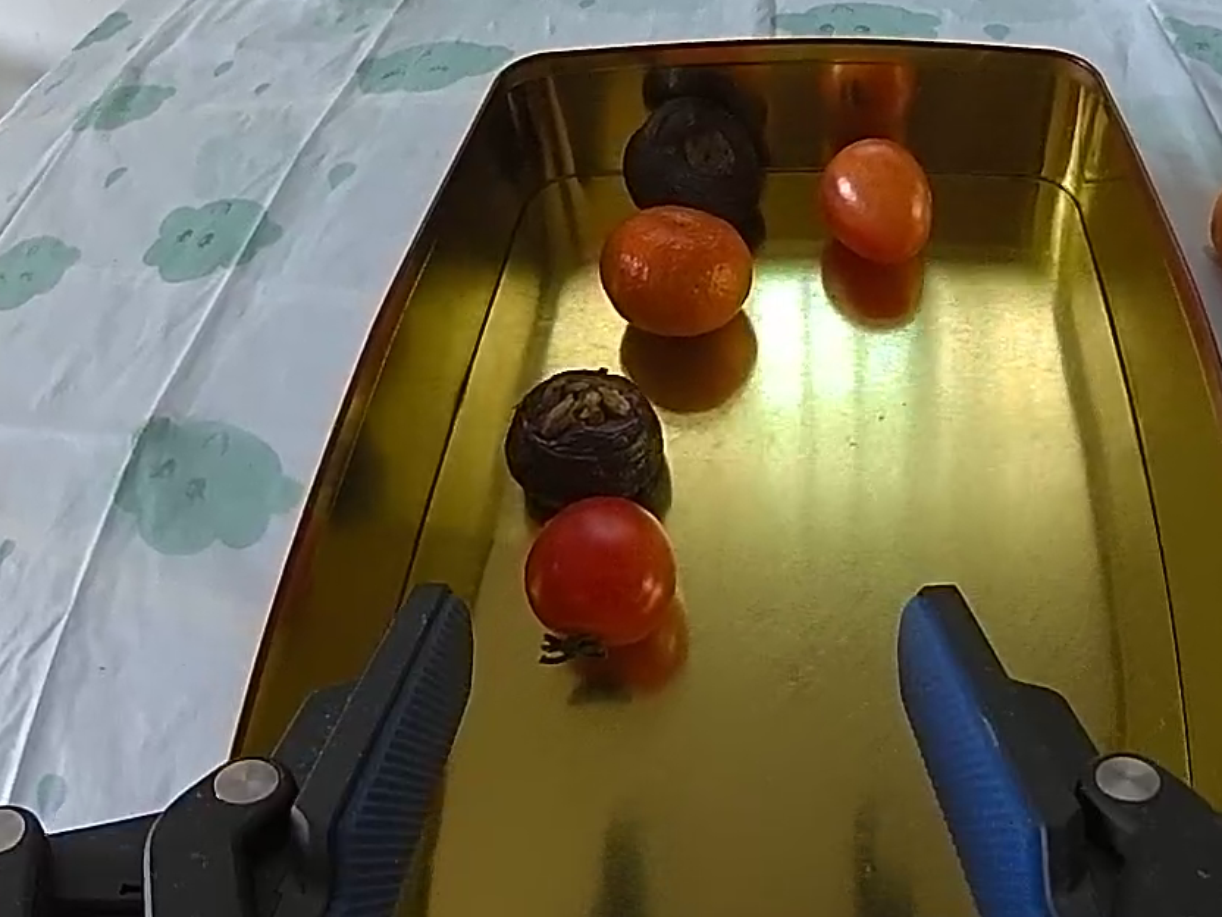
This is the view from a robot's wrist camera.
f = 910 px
| the red tomato at 873,191 width (real) | 30 millimetres |
| distance from camera to the gold tray at 708,848 | 158 millimetres |
| d(the red tomato at 873,191, the gold tray at 708,848) | 166 millimetres |
| the red tomato at 873,191 depth estimate | 234 millimetres |
